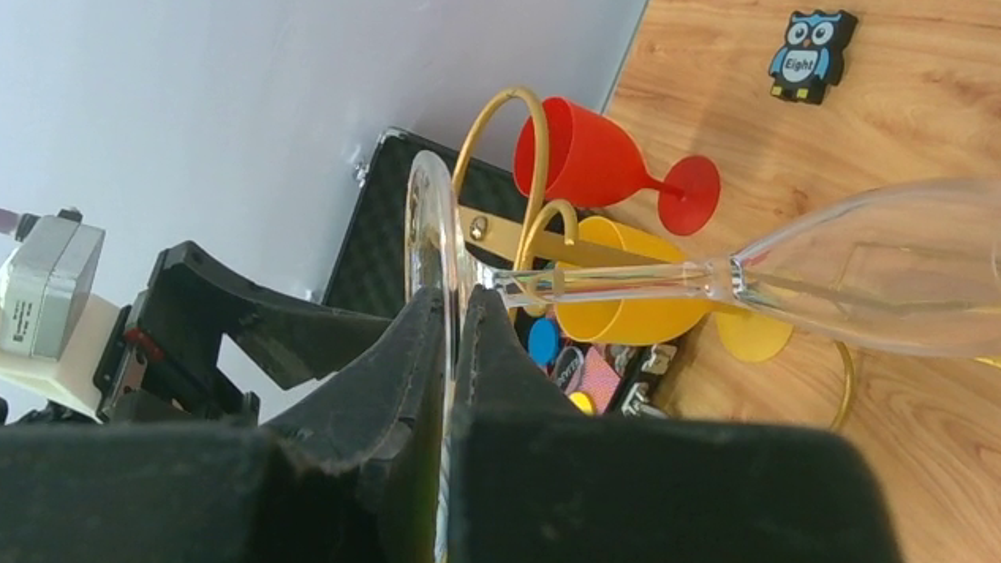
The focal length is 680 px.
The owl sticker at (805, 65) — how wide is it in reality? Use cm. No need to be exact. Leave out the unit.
5

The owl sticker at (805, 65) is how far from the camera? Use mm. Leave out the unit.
517

